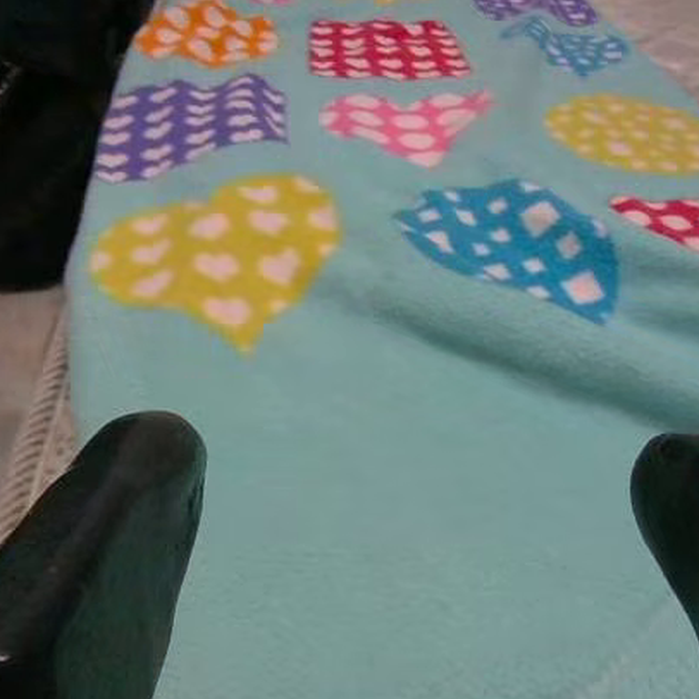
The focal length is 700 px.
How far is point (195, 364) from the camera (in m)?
0.294
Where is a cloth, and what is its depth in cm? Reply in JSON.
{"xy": [433, 252], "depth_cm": 36.5}
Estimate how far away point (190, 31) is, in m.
0.585
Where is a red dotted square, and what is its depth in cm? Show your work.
Position in the image: (386, 49)
Edges: (310, 50), (462, 50)
Size in pixels = 462 - 310 = 152 px
Real size: about 13.6 cm
Distance = focal length * real size / size in pixels = 700 * 13.6 / 152 = 62.6 cm
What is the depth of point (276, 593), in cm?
22.3
